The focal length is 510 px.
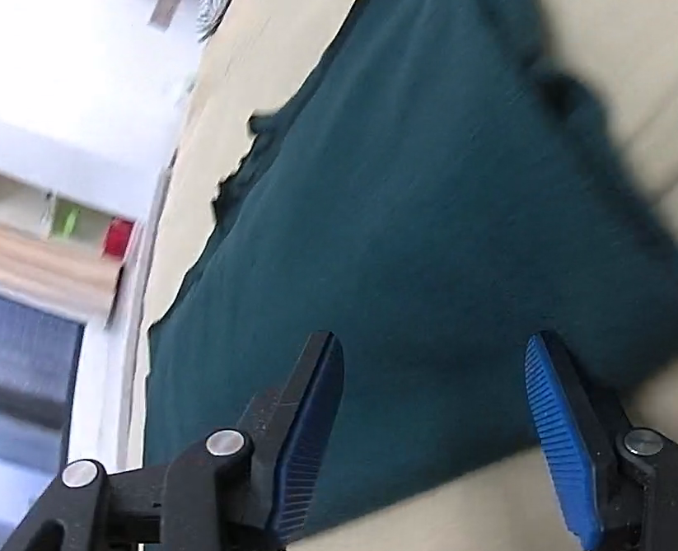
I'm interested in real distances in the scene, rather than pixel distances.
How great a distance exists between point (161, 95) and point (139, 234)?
2.278 feet

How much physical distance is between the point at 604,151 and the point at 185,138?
97.2 centimetres

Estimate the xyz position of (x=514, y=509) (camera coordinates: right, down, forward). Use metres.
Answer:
(0.043, 0.063, 0.119)

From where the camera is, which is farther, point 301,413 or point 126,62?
point 126,62

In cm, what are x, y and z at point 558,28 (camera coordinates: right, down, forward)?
(6.9, -7.9, 14.0)

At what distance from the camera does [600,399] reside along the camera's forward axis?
8.3 centimetres

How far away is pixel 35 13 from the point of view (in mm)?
1794

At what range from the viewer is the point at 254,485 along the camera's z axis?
0.076m

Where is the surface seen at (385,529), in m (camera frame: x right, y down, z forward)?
(0.012, 0.089, 0.163)

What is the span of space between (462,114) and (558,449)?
11.6cm

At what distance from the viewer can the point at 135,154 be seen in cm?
216.8

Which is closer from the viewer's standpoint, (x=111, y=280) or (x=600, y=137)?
(x=600, y=137)

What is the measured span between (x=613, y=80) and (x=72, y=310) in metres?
3.006

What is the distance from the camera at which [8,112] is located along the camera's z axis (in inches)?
74.97

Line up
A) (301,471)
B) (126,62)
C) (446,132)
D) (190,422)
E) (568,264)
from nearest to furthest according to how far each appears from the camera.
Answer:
1. (301,471)
2. (568,264)
3. (446,132)
4. (190,422)
5. (126,62)

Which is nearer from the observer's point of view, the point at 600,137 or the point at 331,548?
the point at 600,137

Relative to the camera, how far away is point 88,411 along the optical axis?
98.33 inches

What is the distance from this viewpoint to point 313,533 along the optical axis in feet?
0.670

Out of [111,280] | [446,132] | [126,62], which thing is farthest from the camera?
[111,280]

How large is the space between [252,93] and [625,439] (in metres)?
0.524

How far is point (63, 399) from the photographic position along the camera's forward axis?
2.533 metres

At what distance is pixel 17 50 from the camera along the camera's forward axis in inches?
74.52

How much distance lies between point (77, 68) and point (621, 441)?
2506 millimetres
